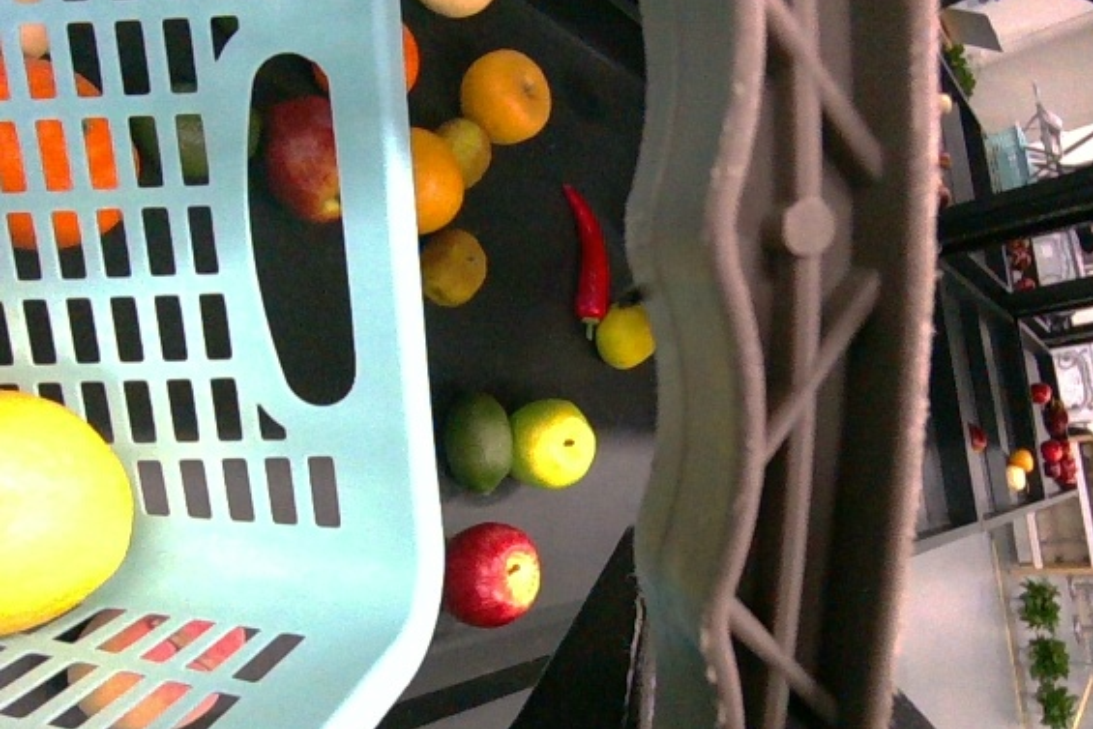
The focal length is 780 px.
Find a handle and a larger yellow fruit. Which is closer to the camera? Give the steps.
Handle: at (794, 233), depth ≈ 6.4 cm
Larger yellow fruit: at (49, 511), depth ≈ 21.7 cm
Depths: 6.4 < 21.7
Answer: handle
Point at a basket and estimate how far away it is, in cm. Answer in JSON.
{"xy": [196, 407], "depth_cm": 24.1}
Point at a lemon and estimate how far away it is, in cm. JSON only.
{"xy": [623, 335], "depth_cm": 75.9}
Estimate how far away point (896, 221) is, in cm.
6.4
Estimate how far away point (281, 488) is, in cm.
24.9
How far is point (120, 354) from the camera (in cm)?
24.3
